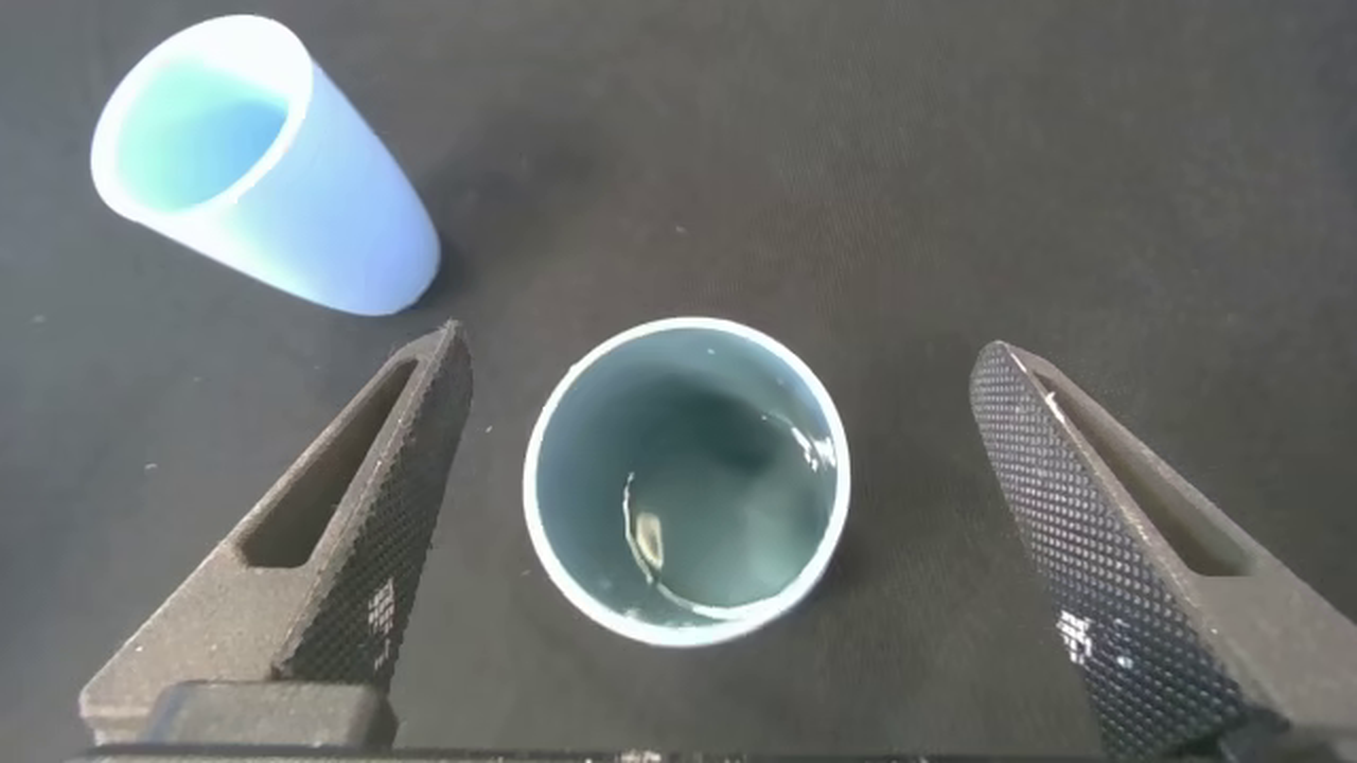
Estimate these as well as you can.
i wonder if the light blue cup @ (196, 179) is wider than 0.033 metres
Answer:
yep
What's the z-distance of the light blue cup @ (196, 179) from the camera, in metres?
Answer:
about 0.243 metres
